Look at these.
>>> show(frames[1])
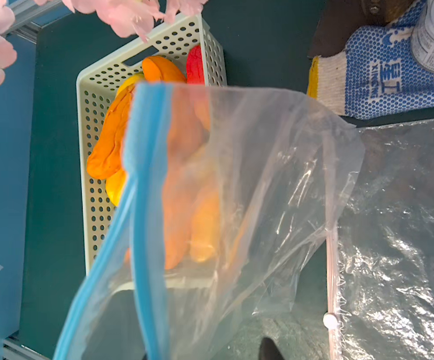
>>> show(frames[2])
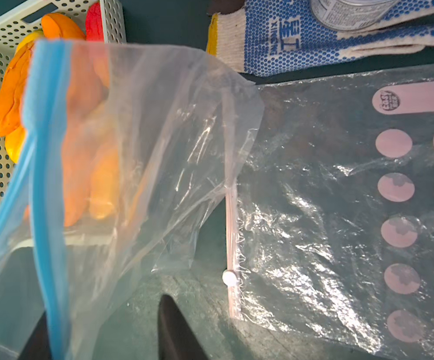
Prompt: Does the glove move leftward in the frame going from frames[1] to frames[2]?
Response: yes

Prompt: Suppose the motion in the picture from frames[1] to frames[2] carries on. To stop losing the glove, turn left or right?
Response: left

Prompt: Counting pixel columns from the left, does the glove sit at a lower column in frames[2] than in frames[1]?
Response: yes

